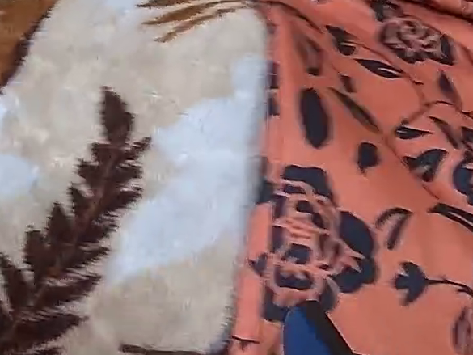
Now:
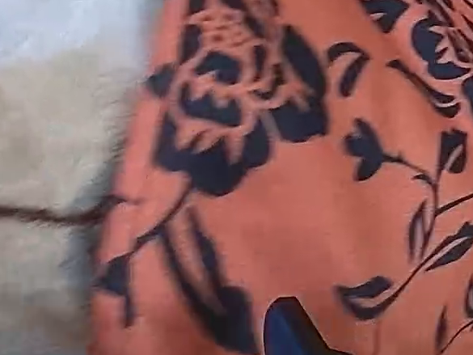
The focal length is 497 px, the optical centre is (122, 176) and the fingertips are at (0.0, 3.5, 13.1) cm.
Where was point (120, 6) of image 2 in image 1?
[231, 211]
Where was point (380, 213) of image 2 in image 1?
[426, 325]
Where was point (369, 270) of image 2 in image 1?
out of view
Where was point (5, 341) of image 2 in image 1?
out of view
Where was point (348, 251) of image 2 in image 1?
out of view
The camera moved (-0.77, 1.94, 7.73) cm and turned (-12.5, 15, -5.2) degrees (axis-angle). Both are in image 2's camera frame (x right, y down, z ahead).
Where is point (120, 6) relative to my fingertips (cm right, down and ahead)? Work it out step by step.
In image 1: (231, 211)
Lens distortion: too large to triangulate
Depth by eye ≈ 14.0 cm
Right of the camera ≈ -0.1 cm
Down from the camera ≈ -5.0 cm
From the fingertips = (right, down, depth) - fingertips = (-0.1, -5.0, 14.0) - (0.0, 3.5, 13.1) = (-0.1, -8.5, 0.9) cm
Between the fingers? no
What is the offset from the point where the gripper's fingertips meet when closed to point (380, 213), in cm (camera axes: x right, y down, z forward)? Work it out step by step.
In image 1: (426, 325)
Lens distortion: too large to triangulate
Depth by eye ≈ 14.6 cm
Right of the camera ≈ 8.4 cm
Down from the camera ≈ 1.2 cm
From the fingertips = (right, down, depth) - fingertips = (8.4, 1.2, 14.6) - (0.0, 3.5, 13.1) = (8.4, -2.3, 1.5) cm
Between the fingers? no
